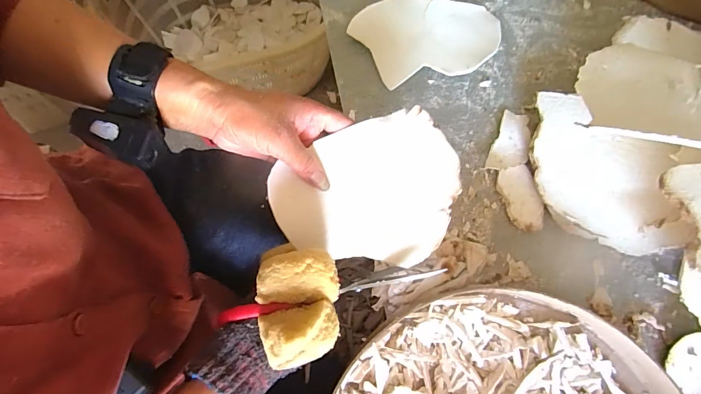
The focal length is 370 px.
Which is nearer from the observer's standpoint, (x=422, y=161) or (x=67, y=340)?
(x=67, y=340)

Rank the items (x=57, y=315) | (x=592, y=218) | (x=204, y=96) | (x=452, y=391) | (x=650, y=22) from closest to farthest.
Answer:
1. (x=57, y=315)
2. (x=204, y=96)
3. (x=452, y=391)
4. (x=592, y=218)
5. (x=650, y=22)

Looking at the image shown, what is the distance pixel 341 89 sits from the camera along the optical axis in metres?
0.45

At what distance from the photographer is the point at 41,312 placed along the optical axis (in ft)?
0.66

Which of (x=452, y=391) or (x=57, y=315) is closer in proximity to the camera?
(x=57, y=315)

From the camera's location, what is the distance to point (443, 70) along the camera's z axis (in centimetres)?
44.1

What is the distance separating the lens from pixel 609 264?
373mm

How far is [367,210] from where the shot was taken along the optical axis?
1.070 ft

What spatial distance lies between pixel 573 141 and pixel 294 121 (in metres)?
0.29

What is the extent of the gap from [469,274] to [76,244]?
318 millimetres

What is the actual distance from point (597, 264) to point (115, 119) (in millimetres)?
457

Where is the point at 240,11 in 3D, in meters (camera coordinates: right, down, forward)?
(-0.335, -0.566, 1.125)

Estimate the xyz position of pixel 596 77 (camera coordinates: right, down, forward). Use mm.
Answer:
(226, -110, 339)

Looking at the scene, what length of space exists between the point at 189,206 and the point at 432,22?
36.0 cm

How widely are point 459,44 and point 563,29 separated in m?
0.14

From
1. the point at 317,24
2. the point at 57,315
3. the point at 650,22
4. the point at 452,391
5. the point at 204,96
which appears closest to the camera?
the point at 57,315

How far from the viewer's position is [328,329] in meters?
0.27

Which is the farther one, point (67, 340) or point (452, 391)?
point (452, 391)

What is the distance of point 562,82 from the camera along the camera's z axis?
444mm

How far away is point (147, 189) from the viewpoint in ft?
1.17

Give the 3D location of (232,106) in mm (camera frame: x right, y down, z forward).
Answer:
(-92, -71, 286)

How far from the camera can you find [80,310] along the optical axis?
0.25 meters

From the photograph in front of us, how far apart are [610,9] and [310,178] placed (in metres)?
0.47
